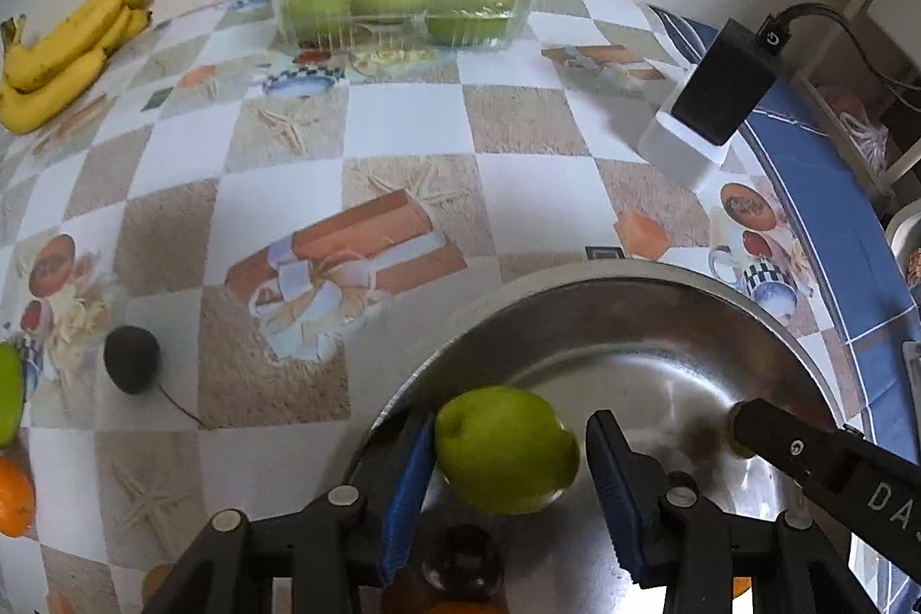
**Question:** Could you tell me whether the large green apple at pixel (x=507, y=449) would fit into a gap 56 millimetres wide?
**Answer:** Yep

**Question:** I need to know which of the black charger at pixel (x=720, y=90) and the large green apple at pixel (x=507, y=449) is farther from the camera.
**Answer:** The black charger

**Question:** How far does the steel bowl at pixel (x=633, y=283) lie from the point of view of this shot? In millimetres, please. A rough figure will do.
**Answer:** 152 millimetres

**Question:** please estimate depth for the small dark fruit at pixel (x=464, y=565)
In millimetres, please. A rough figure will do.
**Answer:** 112 millimetres

